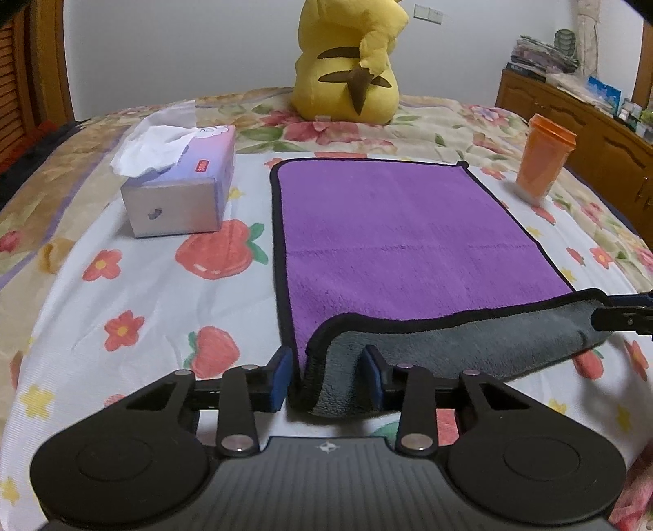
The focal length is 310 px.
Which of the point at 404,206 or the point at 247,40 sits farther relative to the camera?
the point at 247,40

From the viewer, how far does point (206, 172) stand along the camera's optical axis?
22.6cm

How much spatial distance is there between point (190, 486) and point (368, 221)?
0.266 metres

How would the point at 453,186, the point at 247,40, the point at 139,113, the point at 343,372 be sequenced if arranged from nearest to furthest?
the point at 343,372, the point at 453,186, the point at 139,113, the point at 247,40

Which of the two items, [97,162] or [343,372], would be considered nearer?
[343,372]

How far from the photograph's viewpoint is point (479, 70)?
52.56 inches

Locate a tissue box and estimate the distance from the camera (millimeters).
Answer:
(179, 191), 221 millimeters

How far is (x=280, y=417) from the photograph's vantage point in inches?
5.91

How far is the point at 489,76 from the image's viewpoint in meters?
1.359

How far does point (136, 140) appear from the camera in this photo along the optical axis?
228mm

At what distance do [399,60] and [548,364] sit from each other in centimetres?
168.9

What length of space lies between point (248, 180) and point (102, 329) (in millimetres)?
231

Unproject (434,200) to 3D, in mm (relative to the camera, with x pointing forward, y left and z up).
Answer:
(328, -121, 94)

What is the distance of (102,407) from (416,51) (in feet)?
6.041

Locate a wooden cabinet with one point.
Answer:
(579, 122)

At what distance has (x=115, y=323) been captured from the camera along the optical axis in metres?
0.175

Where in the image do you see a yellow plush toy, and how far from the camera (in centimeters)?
(350, 65), 48.3 centimeters

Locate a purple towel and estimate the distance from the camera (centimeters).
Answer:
(400, 228), 27.9 centimeters

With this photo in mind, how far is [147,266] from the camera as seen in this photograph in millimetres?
218

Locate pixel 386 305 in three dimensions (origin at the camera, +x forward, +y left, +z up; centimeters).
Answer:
(21.1, -4.0, -1.6)

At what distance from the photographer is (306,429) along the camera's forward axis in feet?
0.482
